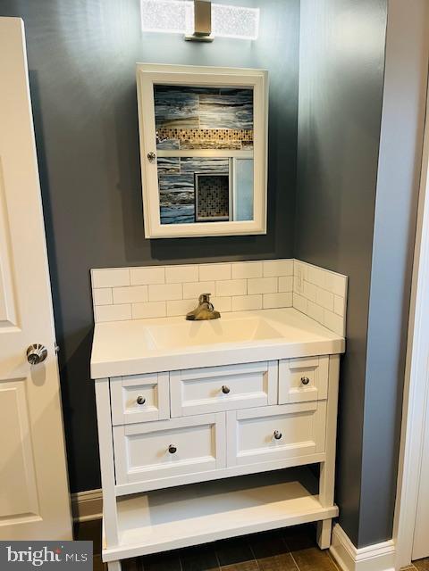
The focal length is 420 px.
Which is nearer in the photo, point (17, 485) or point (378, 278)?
point (378, 278)

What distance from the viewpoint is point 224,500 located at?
1763 mm

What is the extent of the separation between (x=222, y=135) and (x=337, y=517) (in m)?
1.69

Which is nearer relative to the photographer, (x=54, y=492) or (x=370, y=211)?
(x=370, y=211)

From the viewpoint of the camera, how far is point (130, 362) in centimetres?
143

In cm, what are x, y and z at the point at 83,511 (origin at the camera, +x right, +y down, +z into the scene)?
(-62, 107, 199)

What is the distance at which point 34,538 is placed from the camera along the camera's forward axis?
5.78 feet

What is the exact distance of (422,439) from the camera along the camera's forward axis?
160 cm

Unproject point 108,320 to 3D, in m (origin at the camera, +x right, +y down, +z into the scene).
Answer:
(-0.47, 0.16, 1.89)

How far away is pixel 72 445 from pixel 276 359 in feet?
3.51

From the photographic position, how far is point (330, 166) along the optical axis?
1.68 metres

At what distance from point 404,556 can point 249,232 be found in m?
1.48

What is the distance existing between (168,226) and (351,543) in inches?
58.2

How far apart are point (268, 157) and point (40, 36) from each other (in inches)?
41.3

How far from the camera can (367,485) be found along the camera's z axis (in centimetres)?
157

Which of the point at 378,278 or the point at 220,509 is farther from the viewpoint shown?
the point at 220,509

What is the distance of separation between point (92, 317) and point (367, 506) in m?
1.35

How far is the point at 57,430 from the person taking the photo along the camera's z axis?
171 centimetres

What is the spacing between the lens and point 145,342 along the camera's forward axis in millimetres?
1627

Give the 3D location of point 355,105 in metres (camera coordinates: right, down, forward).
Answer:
(0.50, -0.63, 1.48)

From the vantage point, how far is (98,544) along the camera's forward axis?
1836 mm
